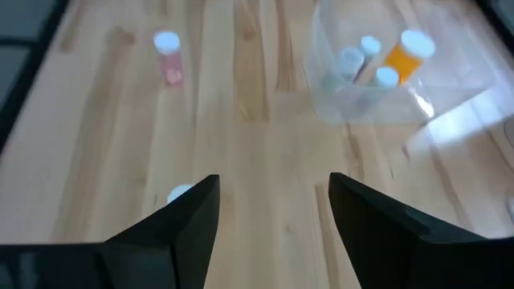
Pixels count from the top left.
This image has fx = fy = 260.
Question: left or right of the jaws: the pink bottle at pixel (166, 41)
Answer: left

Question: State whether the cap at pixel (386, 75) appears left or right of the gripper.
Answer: right

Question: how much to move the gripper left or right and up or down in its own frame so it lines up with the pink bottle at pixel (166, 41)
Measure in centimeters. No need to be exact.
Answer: 11 to the left, 6 up

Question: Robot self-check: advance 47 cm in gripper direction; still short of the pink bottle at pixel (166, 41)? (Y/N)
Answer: N

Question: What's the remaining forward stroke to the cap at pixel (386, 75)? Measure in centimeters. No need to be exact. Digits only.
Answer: 20

